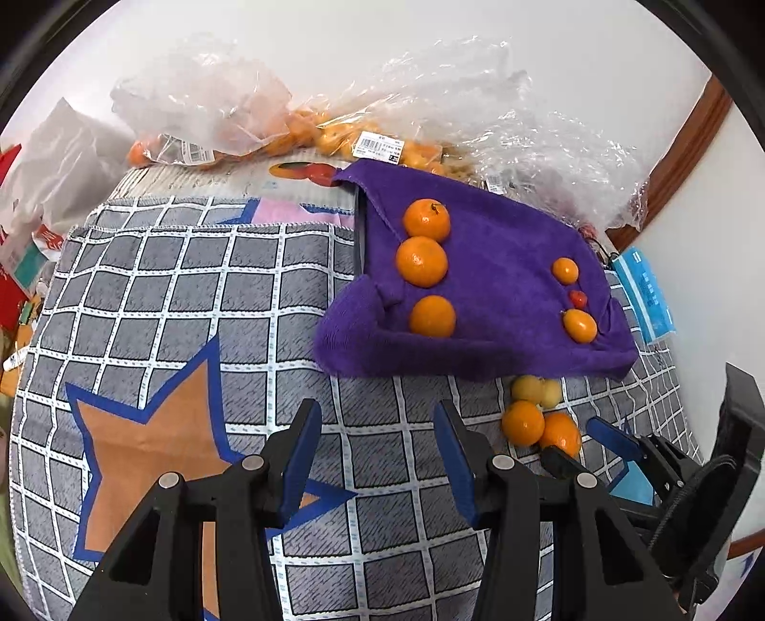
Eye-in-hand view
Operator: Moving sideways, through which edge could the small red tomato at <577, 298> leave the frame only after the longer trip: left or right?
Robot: left
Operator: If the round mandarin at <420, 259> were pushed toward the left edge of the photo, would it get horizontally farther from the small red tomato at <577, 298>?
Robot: yes
